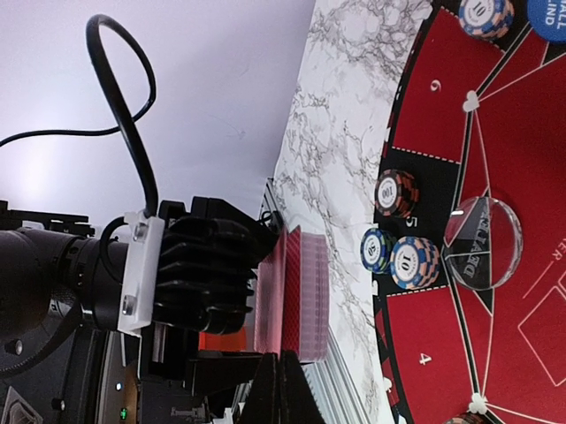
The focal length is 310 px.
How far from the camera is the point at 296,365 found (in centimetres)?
8.1

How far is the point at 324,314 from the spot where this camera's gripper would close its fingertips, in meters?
0.046

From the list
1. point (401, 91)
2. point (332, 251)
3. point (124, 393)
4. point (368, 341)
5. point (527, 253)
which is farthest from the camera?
point (124, 393)

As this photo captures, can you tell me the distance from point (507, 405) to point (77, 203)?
2.811 ft

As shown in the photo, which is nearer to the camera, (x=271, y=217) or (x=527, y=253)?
(x=527, y=253)

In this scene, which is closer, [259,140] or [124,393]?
[259,140]

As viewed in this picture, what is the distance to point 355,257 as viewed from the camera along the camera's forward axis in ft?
1.069

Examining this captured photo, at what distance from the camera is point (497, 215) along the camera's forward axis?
0.154 metres

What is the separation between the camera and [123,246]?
0.163 m

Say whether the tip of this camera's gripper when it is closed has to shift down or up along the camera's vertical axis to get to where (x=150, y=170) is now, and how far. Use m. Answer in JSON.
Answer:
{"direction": "up", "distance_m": 0.064}

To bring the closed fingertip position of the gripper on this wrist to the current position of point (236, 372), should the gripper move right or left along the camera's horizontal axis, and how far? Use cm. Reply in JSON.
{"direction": "left", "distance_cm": 2.2}

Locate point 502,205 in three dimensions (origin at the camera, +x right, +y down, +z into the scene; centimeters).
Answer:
(13.8, -0.3, 15.0)

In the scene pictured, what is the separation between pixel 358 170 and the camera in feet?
1.100

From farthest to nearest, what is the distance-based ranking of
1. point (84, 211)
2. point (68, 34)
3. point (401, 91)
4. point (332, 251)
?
point (84, 211)
point (68, 34)
point (332, 251)
point (401, 91)

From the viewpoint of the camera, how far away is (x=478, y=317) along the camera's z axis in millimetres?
161

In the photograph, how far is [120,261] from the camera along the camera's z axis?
6.04 inches

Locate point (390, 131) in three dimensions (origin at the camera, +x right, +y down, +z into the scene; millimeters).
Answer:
(112, -76, 277)

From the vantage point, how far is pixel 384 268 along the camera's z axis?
25.3 cm

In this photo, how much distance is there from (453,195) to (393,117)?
112mm

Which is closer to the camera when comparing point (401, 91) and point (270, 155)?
point (401, 91)

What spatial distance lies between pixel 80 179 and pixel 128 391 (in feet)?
15.296

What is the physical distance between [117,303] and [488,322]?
222 mm

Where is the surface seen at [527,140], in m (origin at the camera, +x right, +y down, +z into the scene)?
(0.150, -0.041, 0.136)

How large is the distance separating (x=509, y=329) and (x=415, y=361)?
95mm

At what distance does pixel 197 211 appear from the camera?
165 millimetres

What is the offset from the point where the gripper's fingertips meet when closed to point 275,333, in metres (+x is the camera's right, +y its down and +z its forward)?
(-0.001, 0.007, 0.044)

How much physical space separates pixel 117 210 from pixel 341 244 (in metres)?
0.588
